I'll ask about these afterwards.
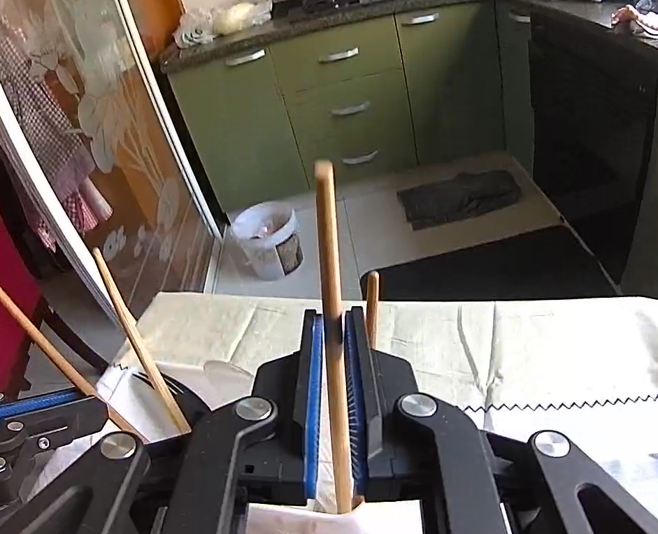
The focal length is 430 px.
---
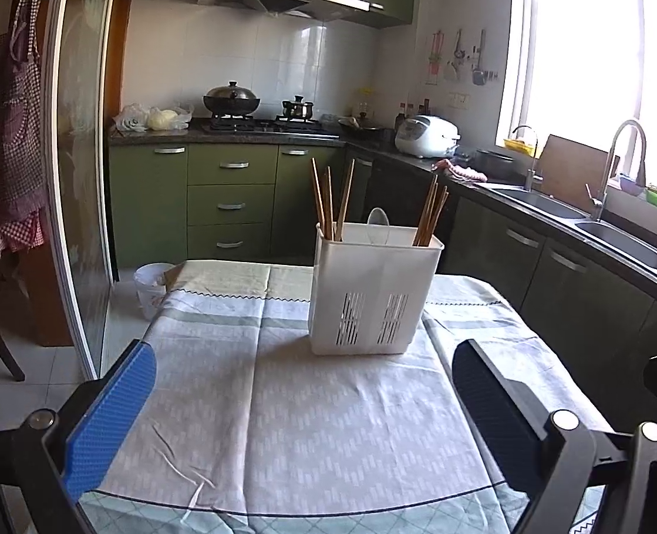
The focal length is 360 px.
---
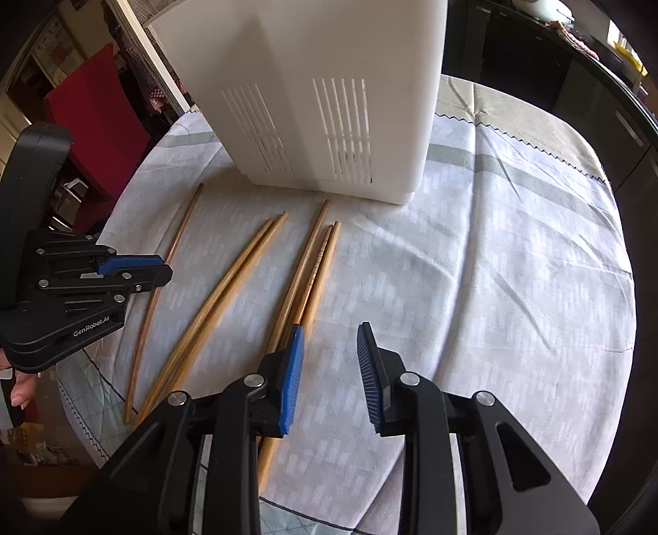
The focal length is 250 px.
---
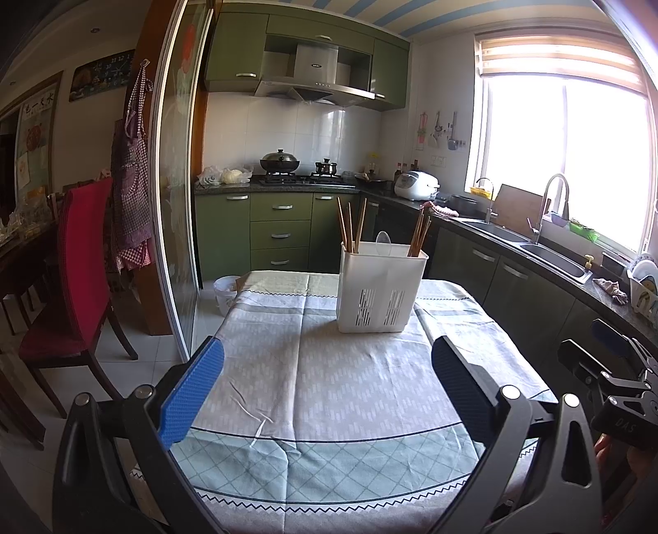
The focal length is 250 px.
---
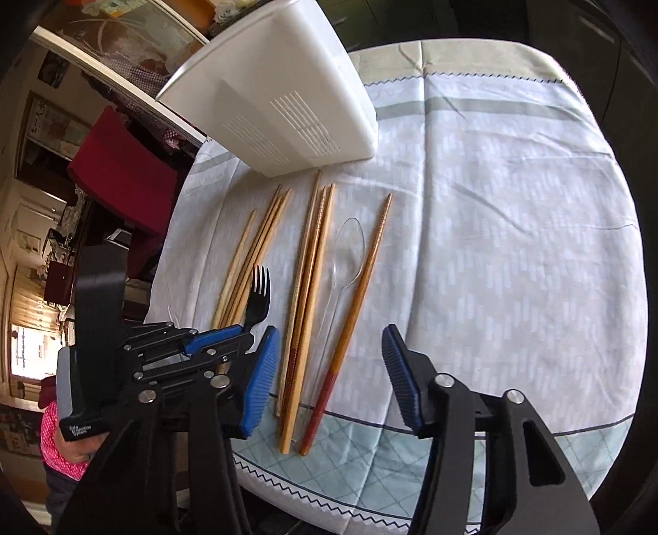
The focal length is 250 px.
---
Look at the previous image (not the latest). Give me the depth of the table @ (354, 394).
0.32 m
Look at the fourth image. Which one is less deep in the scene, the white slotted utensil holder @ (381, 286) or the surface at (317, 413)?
the surface at (317, 413)
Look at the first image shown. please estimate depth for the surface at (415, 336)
0.38 m
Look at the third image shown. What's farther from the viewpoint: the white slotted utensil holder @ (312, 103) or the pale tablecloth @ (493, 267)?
the pale tablecloth
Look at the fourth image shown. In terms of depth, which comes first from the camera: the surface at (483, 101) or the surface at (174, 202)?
the surface at (174, 202)
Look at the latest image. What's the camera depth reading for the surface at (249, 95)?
0.15 m
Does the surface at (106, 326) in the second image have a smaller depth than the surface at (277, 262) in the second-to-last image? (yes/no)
yes
